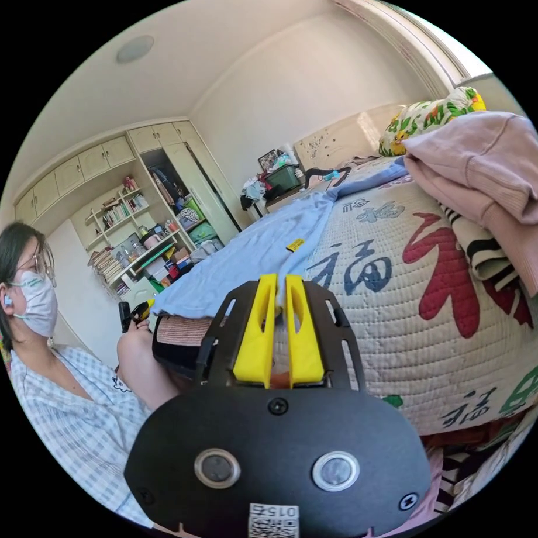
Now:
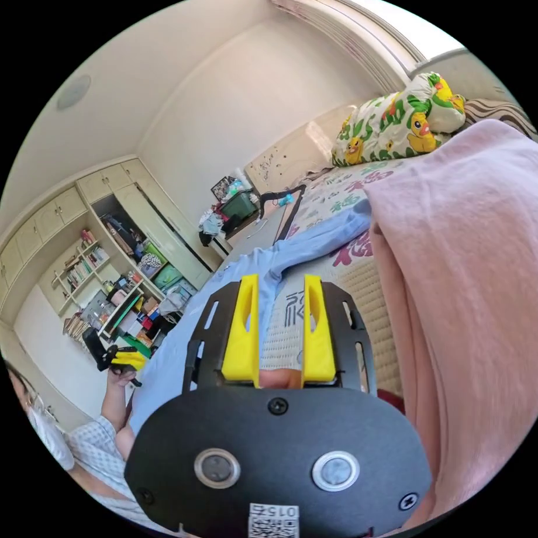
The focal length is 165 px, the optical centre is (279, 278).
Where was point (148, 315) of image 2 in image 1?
[177, 263]
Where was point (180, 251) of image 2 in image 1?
[218, 213]
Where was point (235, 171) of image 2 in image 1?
[284, 145]
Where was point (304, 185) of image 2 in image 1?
[349, 167]
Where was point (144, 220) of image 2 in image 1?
[189, 177]
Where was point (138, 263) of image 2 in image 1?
[177, 214]
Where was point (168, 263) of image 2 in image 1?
[205, 220]
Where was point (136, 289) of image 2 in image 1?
[170, 237]
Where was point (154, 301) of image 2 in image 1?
[185, 252]
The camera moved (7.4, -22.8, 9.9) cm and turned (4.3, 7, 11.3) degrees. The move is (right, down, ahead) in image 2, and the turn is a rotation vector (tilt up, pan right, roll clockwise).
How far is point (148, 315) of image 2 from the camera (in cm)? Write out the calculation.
In image 1: (177, 263)
Lens distortion: too large to triangulate
Depth: about 169.7 cm
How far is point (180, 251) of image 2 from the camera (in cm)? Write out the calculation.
In image 1: (218, 213)
Lens distortion: too large to triangulate
Depth: about 223.7 cm
